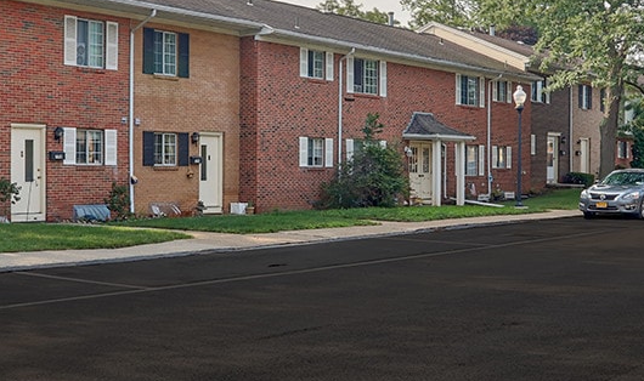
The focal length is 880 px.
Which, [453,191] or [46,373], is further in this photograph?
[453,191]

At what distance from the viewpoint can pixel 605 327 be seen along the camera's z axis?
872cm

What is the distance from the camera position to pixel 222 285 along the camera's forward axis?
11.8m

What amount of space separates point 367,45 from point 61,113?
12.3 meters

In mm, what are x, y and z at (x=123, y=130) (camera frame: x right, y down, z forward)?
(-5413, -1645, 23997)

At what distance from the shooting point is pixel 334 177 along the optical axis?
2994 cm

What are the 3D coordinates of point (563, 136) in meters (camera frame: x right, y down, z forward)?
(12.31, -2.77, 44.66)

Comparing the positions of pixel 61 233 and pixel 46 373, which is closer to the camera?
pixel 46 373

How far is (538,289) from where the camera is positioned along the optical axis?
37.3 ft

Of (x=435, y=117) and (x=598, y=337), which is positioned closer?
(x=598, y=337)

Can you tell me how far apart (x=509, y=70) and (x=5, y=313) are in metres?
32.6

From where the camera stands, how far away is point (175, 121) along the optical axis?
2557 cm

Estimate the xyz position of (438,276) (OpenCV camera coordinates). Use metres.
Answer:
(1.70, 1.25, 12.88)

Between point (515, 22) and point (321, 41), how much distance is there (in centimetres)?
1572

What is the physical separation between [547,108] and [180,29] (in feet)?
76.5

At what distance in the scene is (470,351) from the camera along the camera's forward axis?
7.60m

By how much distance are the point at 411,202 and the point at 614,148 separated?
35.8ft

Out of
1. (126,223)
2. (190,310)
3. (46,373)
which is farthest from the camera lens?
(126,223)

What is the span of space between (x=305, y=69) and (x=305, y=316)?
20.4 m

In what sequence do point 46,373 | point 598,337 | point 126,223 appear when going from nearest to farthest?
1. point 46,373
2. point 598,337
3. point 126,223

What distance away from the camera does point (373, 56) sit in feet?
104

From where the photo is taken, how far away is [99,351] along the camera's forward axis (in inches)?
299

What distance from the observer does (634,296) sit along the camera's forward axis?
1072cm
